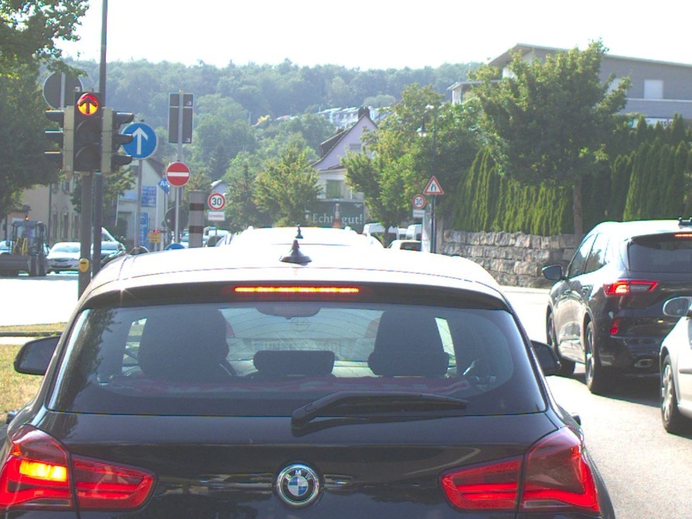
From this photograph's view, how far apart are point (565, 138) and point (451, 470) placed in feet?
187

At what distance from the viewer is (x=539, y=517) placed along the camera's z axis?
196 inches

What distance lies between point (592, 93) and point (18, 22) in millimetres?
46150

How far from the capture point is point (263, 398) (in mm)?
5248

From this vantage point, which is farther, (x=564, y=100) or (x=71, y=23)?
(x=564, y=100)

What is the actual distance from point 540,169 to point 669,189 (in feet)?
15.3

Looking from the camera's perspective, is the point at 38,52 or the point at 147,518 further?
the point at 38,52

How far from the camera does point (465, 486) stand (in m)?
4.89

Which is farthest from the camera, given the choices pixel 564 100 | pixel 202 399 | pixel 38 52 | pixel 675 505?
pixel 564 100

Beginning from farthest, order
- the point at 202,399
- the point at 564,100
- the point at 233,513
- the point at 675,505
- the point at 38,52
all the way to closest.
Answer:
the point at 564,100 → the point at 38,52 → the point at 675,505 → the point at 202,399 → the point at 233,513

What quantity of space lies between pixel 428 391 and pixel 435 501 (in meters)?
0.46

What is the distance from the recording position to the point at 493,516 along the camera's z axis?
499 cm

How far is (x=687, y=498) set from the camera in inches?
457

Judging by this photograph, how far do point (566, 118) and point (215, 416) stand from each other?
56814mm

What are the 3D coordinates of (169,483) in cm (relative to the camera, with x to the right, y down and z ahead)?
(-43, 54, 492)

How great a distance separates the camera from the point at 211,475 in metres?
4.89

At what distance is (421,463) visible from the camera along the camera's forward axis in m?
4.88

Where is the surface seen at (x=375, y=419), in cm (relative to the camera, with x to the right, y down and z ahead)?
(7, 39, 496)

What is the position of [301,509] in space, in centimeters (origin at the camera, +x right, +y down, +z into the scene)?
(-11, 59, 484)

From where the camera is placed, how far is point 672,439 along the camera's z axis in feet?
49.0

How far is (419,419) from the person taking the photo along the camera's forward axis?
5.01 m

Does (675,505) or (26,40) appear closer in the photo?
(675,505)

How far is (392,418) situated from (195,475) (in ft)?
1.62
